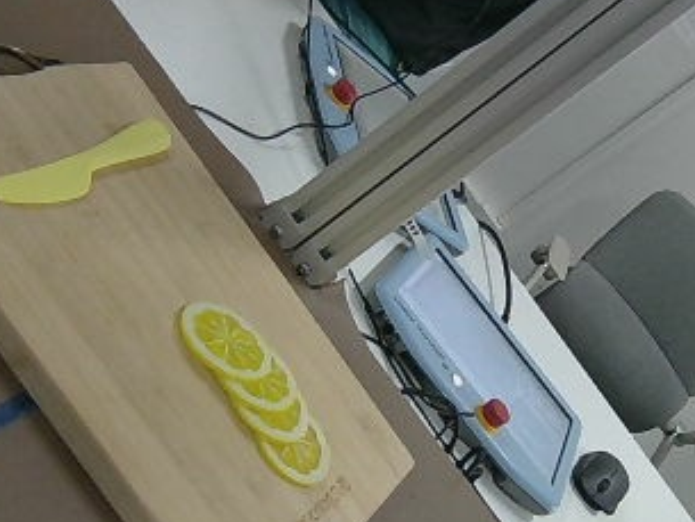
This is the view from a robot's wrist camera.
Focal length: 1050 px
Point (x=224, y=17) is at a depth of 120.2 cm.
The range from the camera to point (x=304, y=235) is 75.2 cm.
Along the camera's viewing axis, point (x=520, y=381) is 117.4 cm out.
The Euclidean distance from point (x=652, y=201) to point (x=224, y=17) measures 125.7 cm.
In this image, the depth of point (x=58, y=308) is roughly 53.9 cm.
Of point (x=516, y=133) and point (x=652, y=201), the one nearer the lens is point (x=516, y=133).
From the look of it, point (x=146, y=404) is 54.6 cm from the camera.
